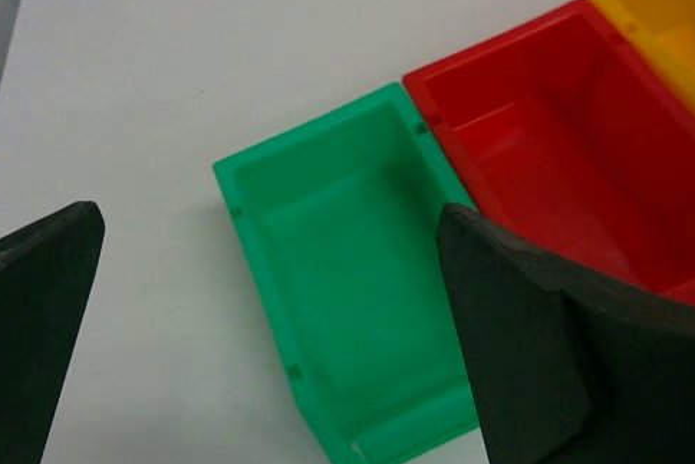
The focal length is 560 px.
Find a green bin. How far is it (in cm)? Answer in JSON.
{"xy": [356, 276], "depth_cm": 35.5}
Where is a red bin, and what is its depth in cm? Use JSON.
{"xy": [557, 147], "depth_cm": 36.2}
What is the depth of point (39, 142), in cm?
46.4
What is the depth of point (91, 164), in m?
0.44
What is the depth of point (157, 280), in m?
0.39
